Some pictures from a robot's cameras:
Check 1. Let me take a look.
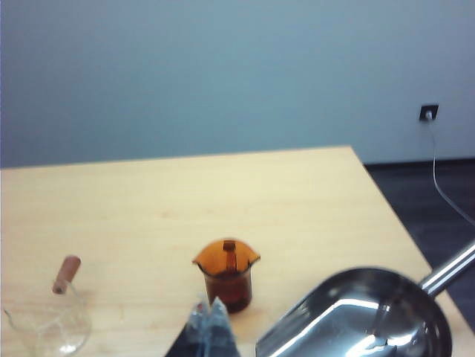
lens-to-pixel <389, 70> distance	1.7 meters
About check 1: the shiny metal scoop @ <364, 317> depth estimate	0.3 meters
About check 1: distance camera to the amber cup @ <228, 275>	0.3 meters
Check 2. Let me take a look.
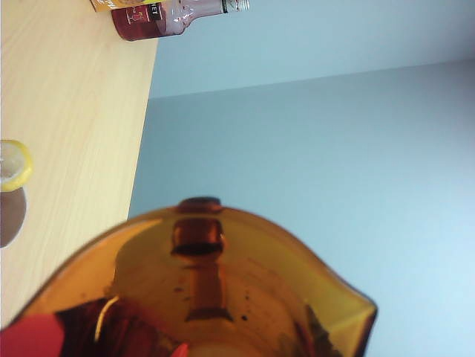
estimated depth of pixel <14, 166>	0.3 meters
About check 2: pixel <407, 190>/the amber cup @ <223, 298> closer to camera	the amber cup @ <223, 298>
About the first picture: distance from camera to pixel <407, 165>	1.9 meters
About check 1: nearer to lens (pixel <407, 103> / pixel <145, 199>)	pixel <145, 199>
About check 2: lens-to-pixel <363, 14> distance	2.1 meters
